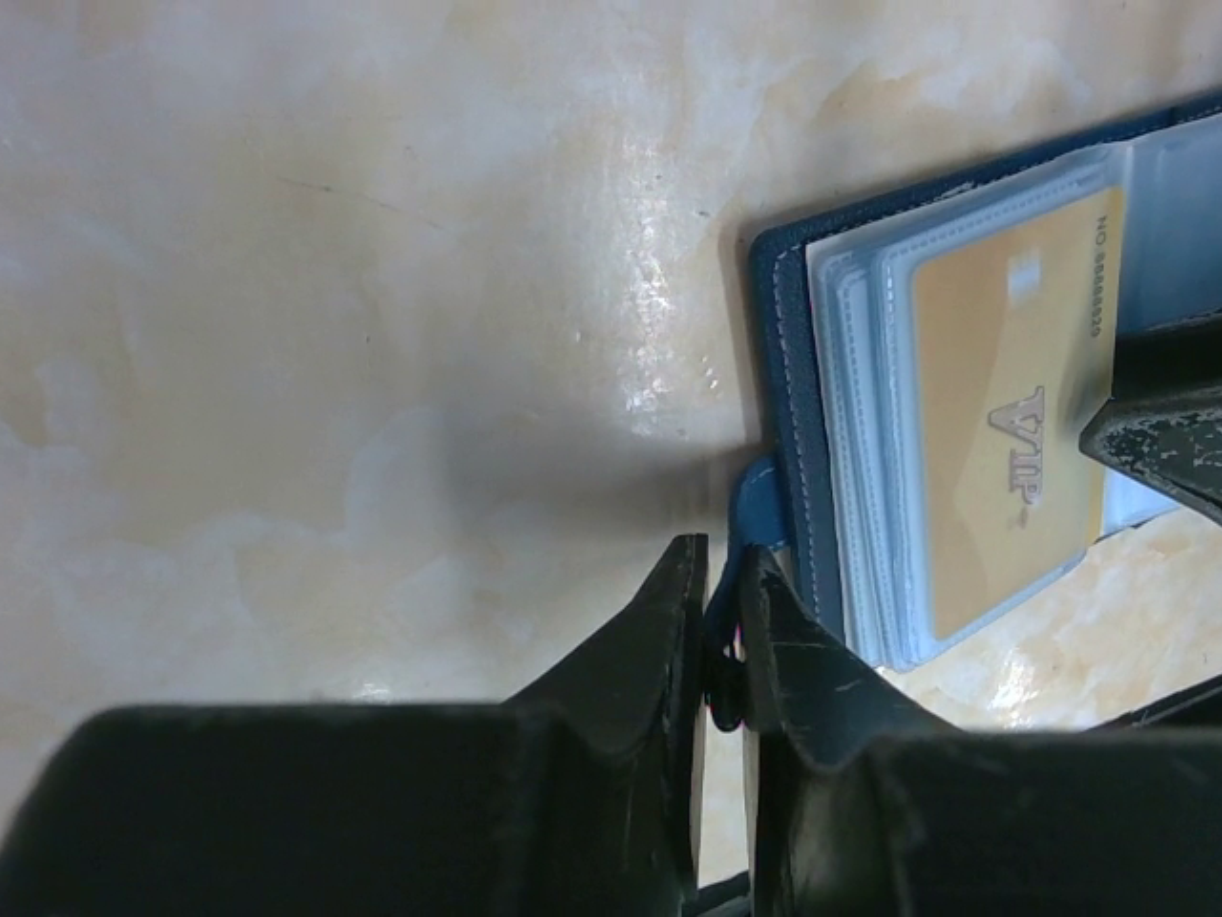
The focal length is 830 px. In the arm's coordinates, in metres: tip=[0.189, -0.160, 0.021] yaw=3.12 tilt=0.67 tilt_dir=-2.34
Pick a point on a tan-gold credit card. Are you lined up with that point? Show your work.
Tan-gold credit card: pixel (1014, 421)
Going straight down, the gripper lands at: (719, 565)
Gap right in the image ≈ 0.065 m
Gap up in the image ≈ 0.019 m
Image right, in the arm's axes = (cos(yaw), sin(yaw)) = (cos(3.12), sin(3.12)) = (-1.000, 0.022)
Image up, in the arm's axes = (-sin(yaw), cos(yaw)) = (-0.022, -1.000)
Move = gap right × image right + gap up × image up = 0.065 × (-1.000, 0.022) + 0.019 × (-0.022, -1.000) = (-0.065, -0.018) m
Goal = tip + move = (0.189, -0.160) + (-0.065, -0.018) = (0.124, -0.178) m
Length of the move = √((-0.065)² + (-0.018)²) = 0.067 m
Lined up (within 0.02 m)? 0.067 ≥ 0.02, so no
